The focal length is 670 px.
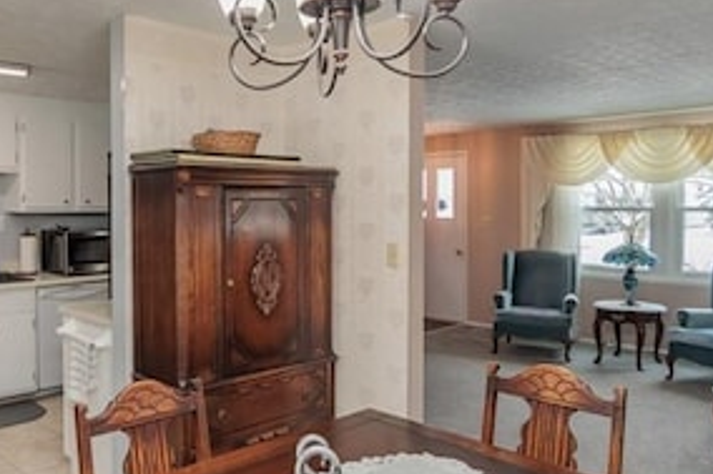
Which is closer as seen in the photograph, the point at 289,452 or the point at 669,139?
the point at 289,452

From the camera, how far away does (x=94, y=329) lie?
3195 millimetres

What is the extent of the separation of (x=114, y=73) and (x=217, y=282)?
118 cm

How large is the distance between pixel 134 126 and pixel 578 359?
5226mm

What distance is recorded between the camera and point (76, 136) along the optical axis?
16.6 ft

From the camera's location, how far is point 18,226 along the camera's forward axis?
5023 millimetres

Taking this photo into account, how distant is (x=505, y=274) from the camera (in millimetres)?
7419

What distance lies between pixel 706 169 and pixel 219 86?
16.5ft

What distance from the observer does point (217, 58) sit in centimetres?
346

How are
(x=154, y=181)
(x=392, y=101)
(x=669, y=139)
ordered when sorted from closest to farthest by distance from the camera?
1. (x=154, y=181)
2. (x=392, y=101)
3. (x=669, y=139)

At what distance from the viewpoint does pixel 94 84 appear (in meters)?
4.47

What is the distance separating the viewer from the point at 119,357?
3044 millimetres

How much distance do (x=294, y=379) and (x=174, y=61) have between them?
5.54 feet

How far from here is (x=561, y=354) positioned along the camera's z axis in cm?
702

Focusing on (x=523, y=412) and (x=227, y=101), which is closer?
(x=227, y=101)

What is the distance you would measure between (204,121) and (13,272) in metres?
2.58

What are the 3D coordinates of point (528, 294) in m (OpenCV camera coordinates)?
(1.62, 0.58, 7.25)

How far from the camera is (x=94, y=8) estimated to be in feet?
9.28

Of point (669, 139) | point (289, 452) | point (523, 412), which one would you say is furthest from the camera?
point (669, 139)

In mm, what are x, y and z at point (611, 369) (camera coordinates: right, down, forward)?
(2150, 1185, 6567)

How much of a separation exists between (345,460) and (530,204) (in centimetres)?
616

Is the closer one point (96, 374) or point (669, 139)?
point (96, 374)

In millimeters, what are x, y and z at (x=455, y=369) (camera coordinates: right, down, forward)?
(795, 1184, 6262)
